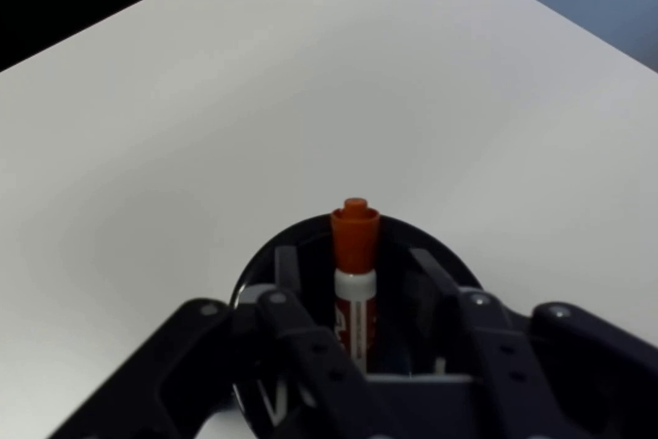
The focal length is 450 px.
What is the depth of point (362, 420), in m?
0.074
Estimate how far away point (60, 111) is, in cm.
33.5
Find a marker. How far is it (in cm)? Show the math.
Pixel: (355, 218)
Edge pixels: (334, 285), (375, 285)
Size in the image = 375 - 334 = 41 px
True size ≈ 1.5 cm
Depth = focal length * true size / size in the image = 450 * 1.5 / 41 = 16.5 cm
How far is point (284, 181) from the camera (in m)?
0.306
